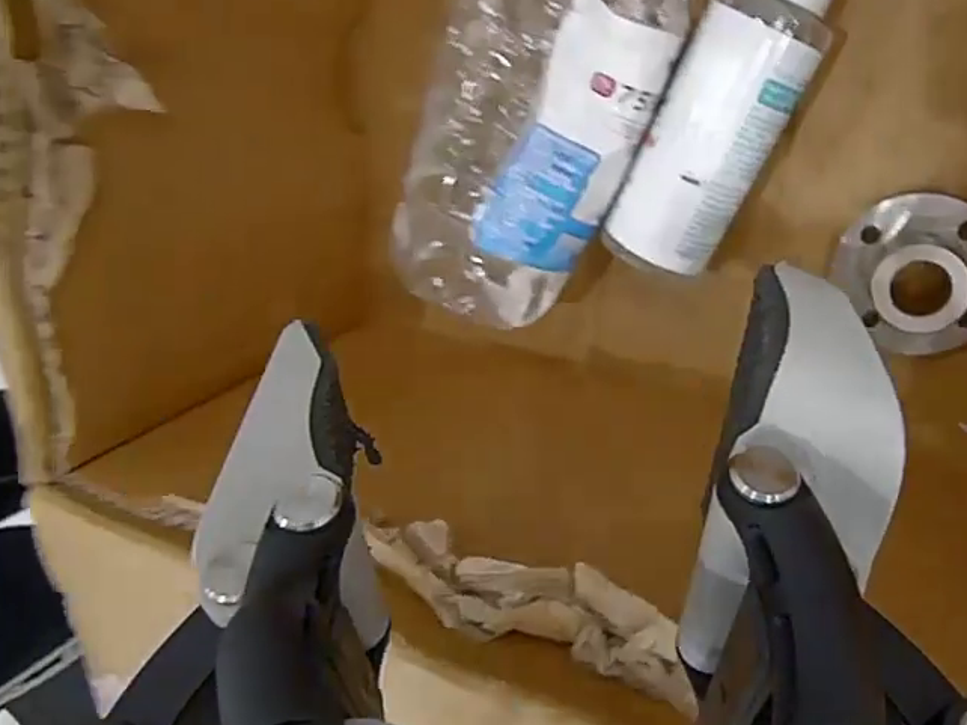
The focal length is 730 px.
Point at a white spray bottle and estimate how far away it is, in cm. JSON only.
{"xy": [762, 36], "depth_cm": 21.8}
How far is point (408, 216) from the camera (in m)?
0.267
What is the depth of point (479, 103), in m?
0.250
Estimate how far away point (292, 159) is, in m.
0.278
